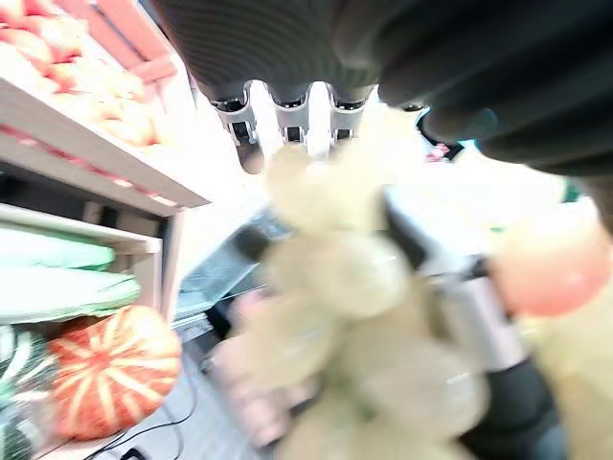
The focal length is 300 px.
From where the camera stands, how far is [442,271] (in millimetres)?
161

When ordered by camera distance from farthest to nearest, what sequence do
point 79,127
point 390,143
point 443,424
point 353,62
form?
point 79,127 > point 390,143 > point 443,424 > point 353,62

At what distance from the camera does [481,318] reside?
6.69 inches

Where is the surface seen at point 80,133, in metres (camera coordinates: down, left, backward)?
(-0.137, 0.280, -0.365)

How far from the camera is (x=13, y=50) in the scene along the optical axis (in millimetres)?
374

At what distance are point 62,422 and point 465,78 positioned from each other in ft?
2.11

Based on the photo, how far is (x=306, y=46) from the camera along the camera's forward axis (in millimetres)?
68

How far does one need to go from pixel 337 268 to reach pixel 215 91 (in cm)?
7.7

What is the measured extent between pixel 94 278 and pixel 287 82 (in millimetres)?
537

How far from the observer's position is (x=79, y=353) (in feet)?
1.62

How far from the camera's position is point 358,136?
0.483ft

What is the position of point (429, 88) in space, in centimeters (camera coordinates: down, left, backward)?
(-3.6, -2.6, -6.8)

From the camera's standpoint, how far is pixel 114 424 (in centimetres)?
49.5

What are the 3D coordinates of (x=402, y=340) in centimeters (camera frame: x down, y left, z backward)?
(3.7, -3.5, -12.0)

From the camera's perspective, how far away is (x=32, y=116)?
317mm

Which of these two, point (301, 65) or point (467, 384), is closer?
point (301, 65)

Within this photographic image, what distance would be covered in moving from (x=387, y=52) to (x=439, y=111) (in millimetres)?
26

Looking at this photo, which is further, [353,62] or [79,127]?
[79,127]

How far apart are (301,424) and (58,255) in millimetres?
525

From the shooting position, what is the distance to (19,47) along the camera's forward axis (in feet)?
1.28

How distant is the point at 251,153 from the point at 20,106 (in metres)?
0.31

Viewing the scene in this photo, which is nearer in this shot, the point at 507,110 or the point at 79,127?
the point at 507,110

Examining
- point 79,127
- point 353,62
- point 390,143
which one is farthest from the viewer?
point 79,127
